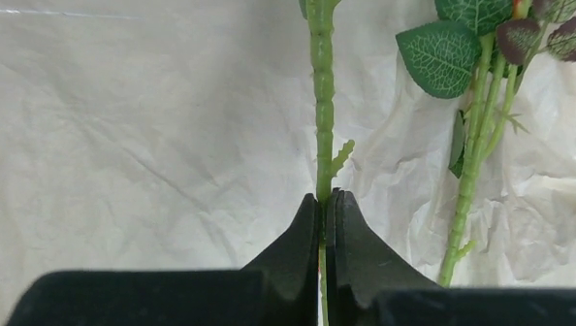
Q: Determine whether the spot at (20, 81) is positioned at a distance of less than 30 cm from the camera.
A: Yes.
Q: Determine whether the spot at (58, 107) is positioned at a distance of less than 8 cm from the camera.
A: No.
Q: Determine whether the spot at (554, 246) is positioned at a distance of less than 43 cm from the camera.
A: Yes.
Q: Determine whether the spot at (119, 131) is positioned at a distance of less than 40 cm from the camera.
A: Yes.
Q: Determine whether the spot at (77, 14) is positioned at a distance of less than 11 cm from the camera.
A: No.
